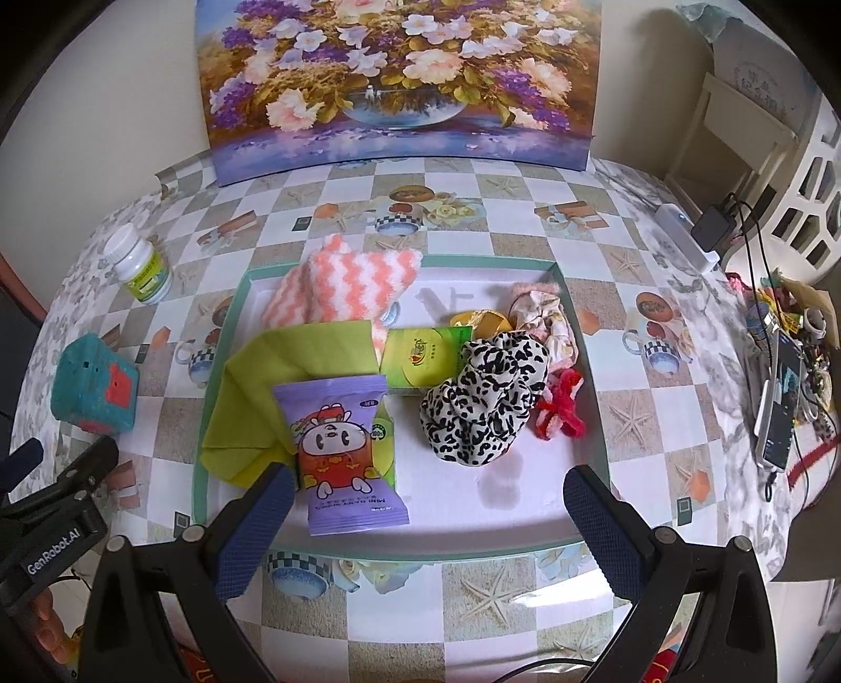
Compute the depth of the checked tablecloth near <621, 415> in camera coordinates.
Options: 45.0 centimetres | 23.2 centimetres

23.2 centimetres

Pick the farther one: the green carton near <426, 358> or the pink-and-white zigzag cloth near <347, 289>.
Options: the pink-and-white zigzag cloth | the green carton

the green carton

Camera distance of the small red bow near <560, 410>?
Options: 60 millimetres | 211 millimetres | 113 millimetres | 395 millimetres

211 millimetres

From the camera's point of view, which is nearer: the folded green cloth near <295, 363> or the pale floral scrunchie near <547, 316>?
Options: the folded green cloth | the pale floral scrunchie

the folded green cloth

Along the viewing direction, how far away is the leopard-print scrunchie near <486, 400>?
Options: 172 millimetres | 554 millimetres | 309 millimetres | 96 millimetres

172 millimetres

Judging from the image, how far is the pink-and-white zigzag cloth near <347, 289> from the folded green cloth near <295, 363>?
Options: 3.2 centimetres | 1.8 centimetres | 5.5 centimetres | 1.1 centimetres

5.5 centimetres

